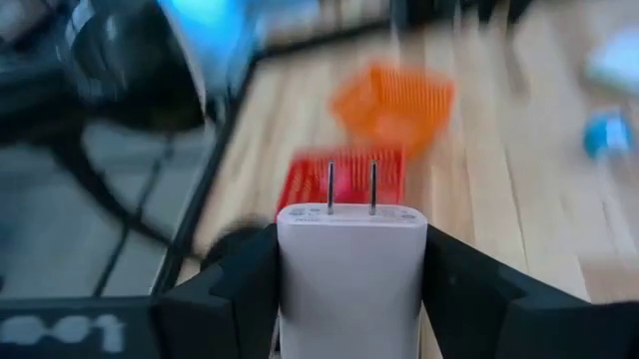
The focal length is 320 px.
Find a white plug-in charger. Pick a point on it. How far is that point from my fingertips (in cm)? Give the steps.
Where the fingertips would meet: at (351, 239), depth ≈ 11.0 cm
White plug-in charger: at (349, 274), depth ≈ 8.6 cm
Ahead = object depth − fingertip depth = 8.6 − 11.0 = -2.4 cm
Right of the fingertips ≈ -0.3 cm
Down from the fingertips ≈ 0.6 cm
Distance = √(ahead² + right² + down²) = √((-2.4)² + (-0.3)² + 0.6²) = 2.5 cm
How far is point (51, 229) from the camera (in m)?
2.20
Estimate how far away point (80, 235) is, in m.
2.05
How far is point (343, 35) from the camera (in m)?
0.66
